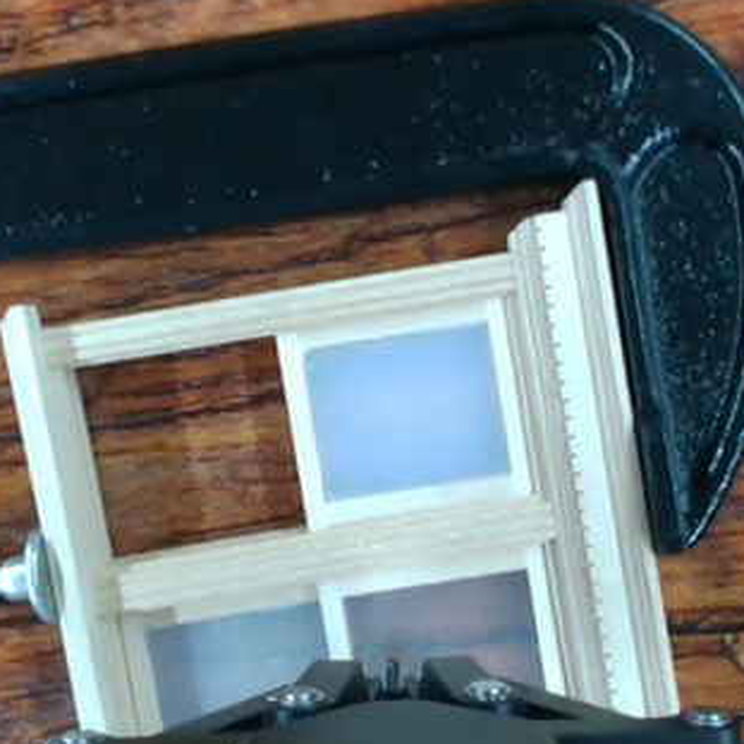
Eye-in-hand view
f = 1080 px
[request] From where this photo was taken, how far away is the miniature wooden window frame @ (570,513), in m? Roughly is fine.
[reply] 0.27
